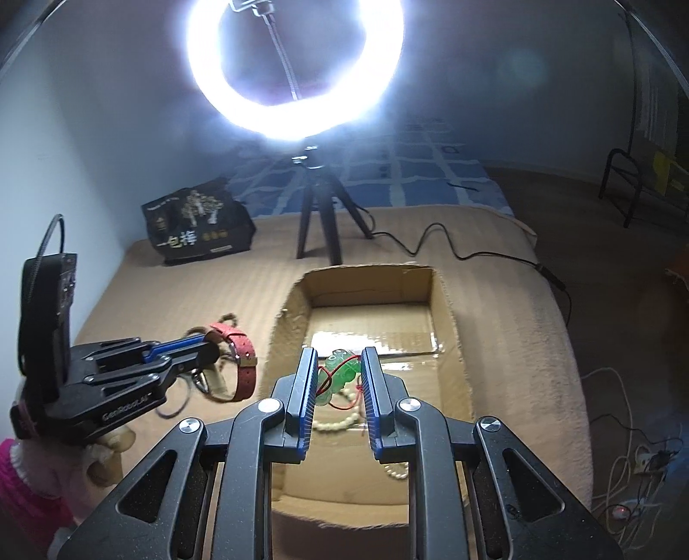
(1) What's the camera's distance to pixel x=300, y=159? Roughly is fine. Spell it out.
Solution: Thirty centimetres
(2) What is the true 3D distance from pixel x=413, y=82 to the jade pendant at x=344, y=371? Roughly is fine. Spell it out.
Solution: One hundred fifty-two centimetres
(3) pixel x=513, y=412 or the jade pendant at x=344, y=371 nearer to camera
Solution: The jade pendant at x=344, y=371
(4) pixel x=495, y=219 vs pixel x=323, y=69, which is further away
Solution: Pixel x=495, y=219
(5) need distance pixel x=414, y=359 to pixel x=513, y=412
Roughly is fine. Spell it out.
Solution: Thirteen centimetres
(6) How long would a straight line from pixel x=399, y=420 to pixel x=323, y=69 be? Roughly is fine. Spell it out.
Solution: Thirty centimetres
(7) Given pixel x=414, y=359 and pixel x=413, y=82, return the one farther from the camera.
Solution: Pixel x=413, y=82
